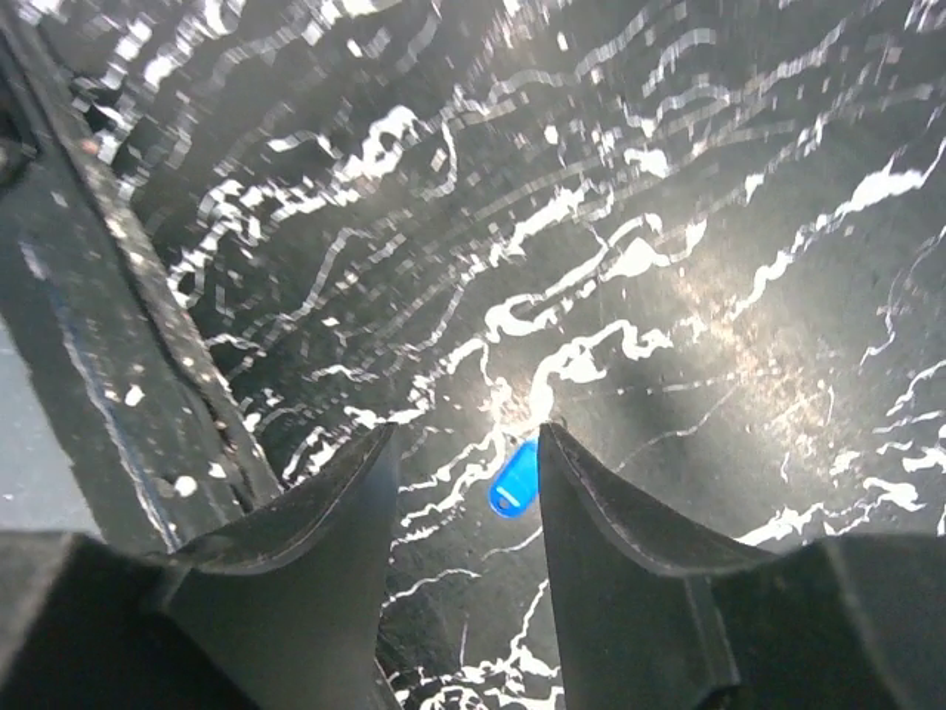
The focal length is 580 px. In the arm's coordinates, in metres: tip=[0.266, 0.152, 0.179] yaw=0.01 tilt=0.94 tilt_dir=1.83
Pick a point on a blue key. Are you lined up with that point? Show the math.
Blue key: pixel (513, 488)
Going straight down, the gripper lands at: (572, 409)
Gap right in the picture ~ -0.031 m
Gap up in the picture ~ -0.043 m
Picture right, in the arm's axes = (cos(yaw), sin(yaw)) = (cos(0.01), sin(0.01)) = (1.000, 0.010)
Picture up, in the arm's axes = (-sin(yaw), cos(yaw)) = (-0.010, 1.000)
Move = gap right * picture right + gap up * picture up = -0.031 * (1.000, 0.010) + (-0.043) * (-0.010, 1.000) = (-0.031, -0.043) m
New position = tip + move = (0.266, 0.152) + (-0.031, -0.043) = (0.235, 0.109) m
Length of the move = sqrt((-0.031)**2 + (-0.043)**2) = 0.053 m
Lined up (within 0.02 m)? 0.053 >= 0.02, so no
